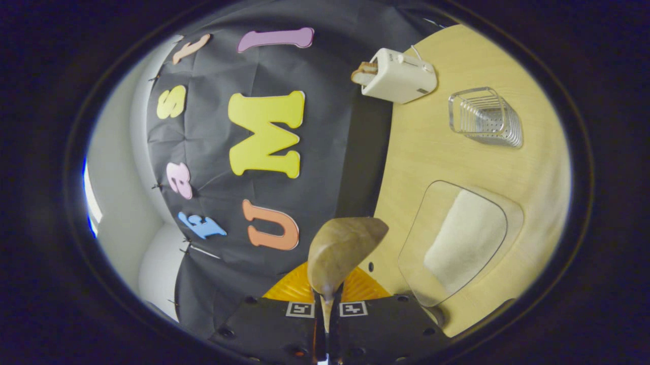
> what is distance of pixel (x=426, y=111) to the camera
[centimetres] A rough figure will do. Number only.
36
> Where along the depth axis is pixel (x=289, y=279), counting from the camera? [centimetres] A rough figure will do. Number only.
10
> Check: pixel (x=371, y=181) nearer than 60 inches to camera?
yes
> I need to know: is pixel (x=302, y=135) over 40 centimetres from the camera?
yes
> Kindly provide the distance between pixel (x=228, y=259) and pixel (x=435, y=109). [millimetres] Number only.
1316
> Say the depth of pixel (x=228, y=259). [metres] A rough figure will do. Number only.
0.90
